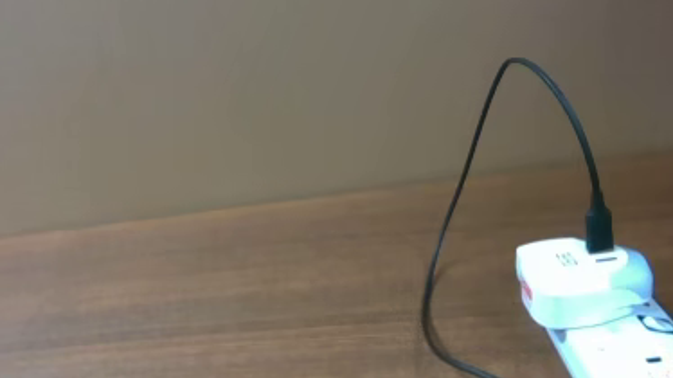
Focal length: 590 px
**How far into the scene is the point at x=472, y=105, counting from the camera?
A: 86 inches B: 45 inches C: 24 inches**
C

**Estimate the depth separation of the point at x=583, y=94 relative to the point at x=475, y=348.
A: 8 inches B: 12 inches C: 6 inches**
A

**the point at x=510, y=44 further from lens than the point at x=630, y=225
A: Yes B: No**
A

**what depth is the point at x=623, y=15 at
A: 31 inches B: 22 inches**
B

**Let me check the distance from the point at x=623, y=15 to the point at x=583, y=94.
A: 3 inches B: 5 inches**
A

